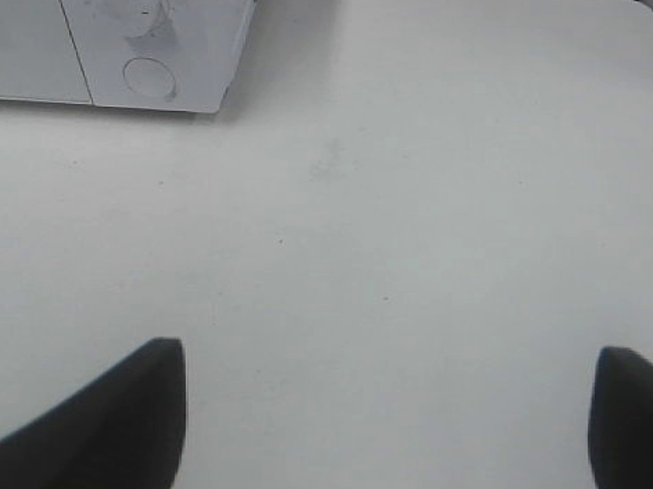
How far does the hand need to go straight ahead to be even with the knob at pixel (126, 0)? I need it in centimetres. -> 35.8 centimetres
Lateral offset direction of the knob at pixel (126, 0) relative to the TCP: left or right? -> Left
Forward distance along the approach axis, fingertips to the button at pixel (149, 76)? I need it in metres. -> 0.400 metres
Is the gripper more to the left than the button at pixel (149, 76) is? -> No
